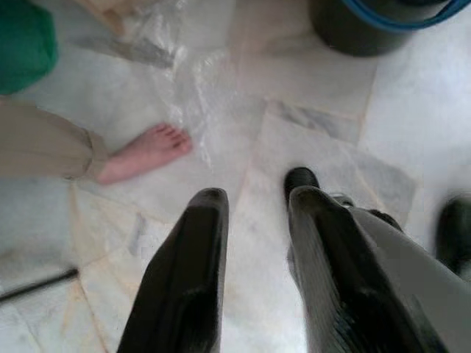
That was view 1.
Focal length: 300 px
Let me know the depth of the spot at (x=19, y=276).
30 inches
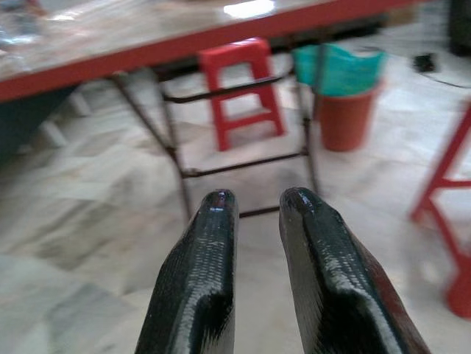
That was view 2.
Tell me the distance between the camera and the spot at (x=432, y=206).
32 inches
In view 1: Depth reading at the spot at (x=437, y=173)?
22 inches
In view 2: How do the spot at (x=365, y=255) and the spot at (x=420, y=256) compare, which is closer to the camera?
the spot at (x=365, y=255)
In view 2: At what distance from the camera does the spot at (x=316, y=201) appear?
3 inches
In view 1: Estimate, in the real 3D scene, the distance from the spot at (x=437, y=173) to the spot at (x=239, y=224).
16 inches
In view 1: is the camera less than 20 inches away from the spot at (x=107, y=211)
no
